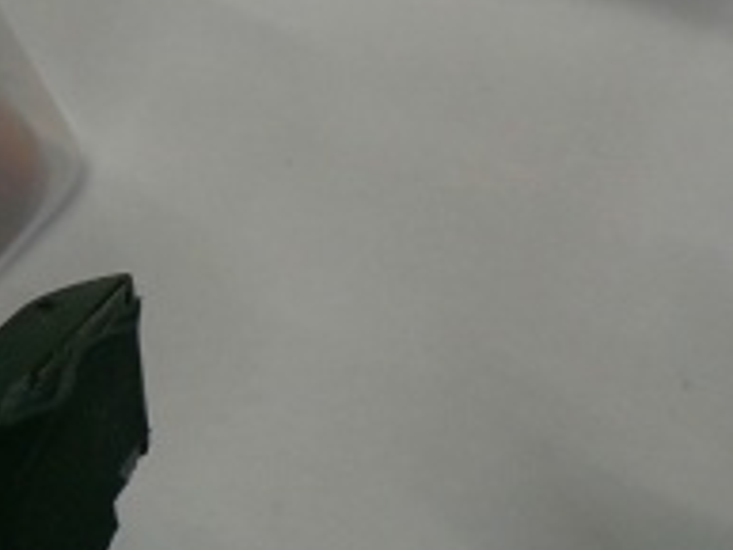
Prompt: Is the separation between the spot at pixel (104, 331) and the camera under 40mm? Write 1 for yes and 0 for no.
Response: 0

Prompt: Is the separation between the spot at pixel (647, 354) and the camera under 300mm? Write 1 for yes and 0 for no.
Response: 1

Prompt: Is the separation between the spot at pixel (632, 165) and the camera under 200mm? Write 1 for yes and 0 for no.
Response: 1

Prompt: Is the separation between the spot at pixel (704, 43) and the camera under 450mm? Write 1 for yes and 0 for no.
Response: 1

Prompt: Is the separation between the spot at pixel (567, 476) and the camera under 190mm? Write 1 for yes and 0 for no.
Response: 1

